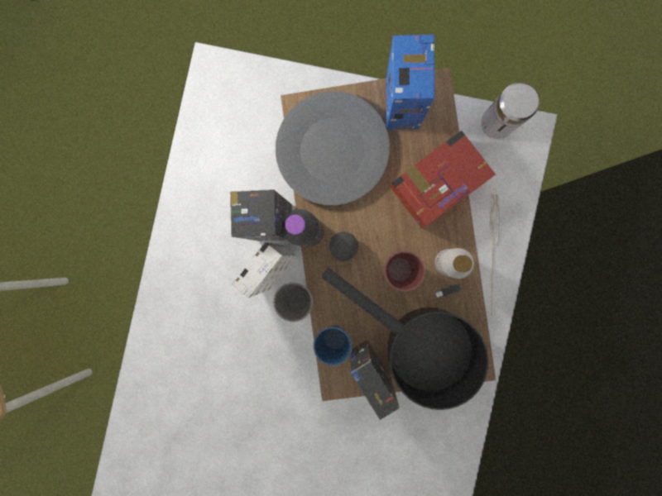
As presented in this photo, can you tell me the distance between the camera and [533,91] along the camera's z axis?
73.3 centimetres

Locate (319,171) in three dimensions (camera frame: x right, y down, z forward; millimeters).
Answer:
(-22, -152, 868)

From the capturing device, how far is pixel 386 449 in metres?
0.856

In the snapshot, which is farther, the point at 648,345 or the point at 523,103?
the point at 648,345

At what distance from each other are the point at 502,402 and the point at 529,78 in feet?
3.944

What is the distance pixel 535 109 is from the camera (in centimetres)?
73.3

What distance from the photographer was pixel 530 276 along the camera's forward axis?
4.781 ft

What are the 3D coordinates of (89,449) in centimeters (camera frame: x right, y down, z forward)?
(-96.6, 80.7, 175.0)

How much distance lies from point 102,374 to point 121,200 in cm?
70.2

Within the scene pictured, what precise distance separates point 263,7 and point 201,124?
111.3 cm

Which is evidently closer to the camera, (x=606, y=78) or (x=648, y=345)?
(x=648, y=345)

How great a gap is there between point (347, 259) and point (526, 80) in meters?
1.299

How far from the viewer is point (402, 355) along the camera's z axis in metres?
0.852

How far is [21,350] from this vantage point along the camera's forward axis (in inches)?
69.84

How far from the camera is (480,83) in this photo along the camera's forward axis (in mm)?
1690

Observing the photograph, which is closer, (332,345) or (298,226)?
(298,226)

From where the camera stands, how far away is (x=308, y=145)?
2.856 feet
